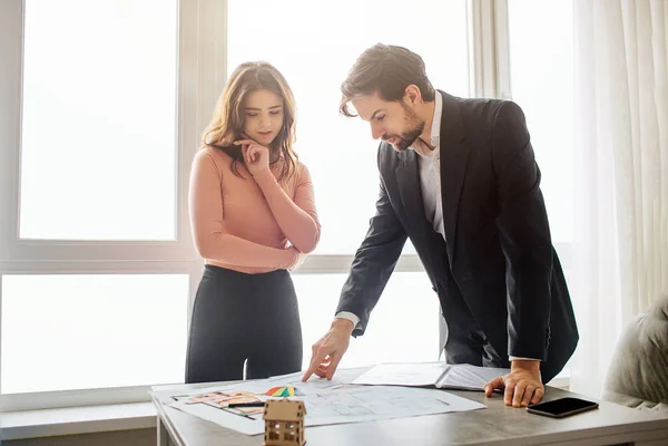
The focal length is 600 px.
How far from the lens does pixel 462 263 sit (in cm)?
158

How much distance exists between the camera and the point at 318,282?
2.51 m

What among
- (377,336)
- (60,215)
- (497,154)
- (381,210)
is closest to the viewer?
(497,154)

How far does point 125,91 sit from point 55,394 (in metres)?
1.14

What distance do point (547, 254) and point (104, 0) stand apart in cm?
189

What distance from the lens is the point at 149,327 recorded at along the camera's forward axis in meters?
2.30

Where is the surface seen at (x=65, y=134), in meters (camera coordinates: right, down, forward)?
(-1.00, -0.33, 2.23)

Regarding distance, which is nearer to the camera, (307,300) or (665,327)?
(665,327)

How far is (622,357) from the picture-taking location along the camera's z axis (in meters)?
2.00

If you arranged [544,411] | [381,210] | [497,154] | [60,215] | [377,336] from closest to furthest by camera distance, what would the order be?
[544,411] → [497,154] → [381,210] → [60,215] → [377,336]

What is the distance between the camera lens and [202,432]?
0.94 metres

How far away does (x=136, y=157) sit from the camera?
2307 millimetres

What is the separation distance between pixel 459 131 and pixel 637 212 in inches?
51.4

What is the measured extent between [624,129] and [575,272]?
63cm

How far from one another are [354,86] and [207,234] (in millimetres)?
615

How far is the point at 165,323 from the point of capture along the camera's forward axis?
2316 millimetres

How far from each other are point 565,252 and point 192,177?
1780 millimetres

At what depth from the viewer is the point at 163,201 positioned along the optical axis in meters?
2.32

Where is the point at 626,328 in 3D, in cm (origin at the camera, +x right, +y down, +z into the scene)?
(101, 36, 208)

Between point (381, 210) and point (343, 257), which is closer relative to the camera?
point (381, 210)

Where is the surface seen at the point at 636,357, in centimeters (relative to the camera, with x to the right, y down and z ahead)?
(98, 44, 196)

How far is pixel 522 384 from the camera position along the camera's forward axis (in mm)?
1176
